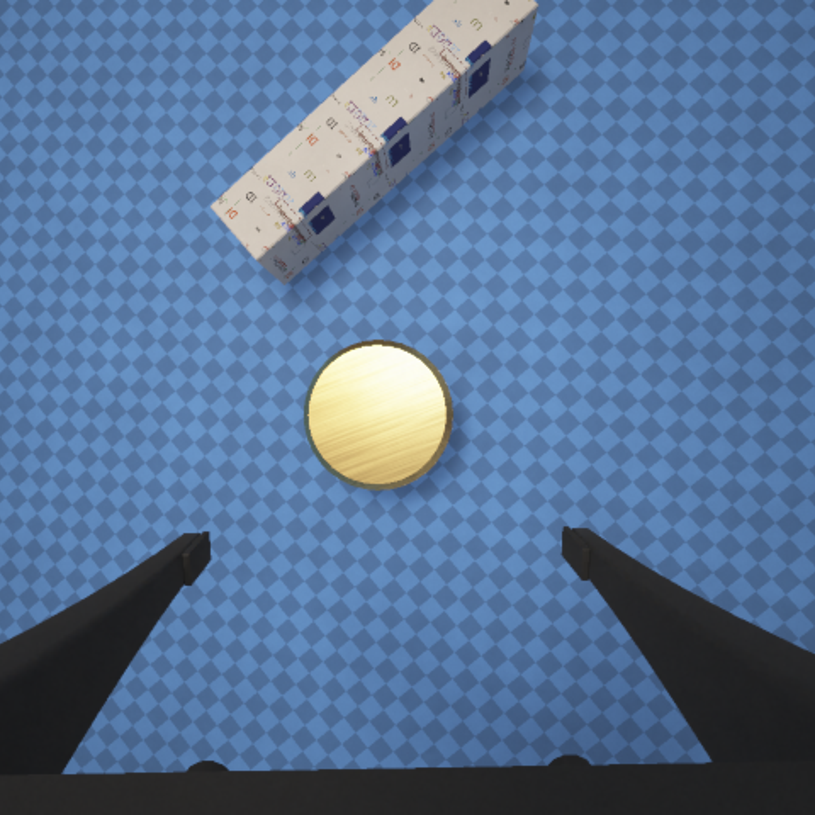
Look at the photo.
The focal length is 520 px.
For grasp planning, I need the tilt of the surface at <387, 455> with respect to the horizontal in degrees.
around 0 degrees
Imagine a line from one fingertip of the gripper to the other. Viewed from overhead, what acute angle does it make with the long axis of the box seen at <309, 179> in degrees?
around 40 degrees
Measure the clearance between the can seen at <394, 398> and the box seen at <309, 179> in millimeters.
around 62 mm
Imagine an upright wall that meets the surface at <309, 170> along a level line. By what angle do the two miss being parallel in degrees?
around 90 degrees
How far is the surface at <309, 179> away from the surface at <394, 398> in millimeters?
around 127 mm
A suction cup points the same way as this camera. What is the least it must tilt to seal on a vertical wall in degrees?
around 86 degrees
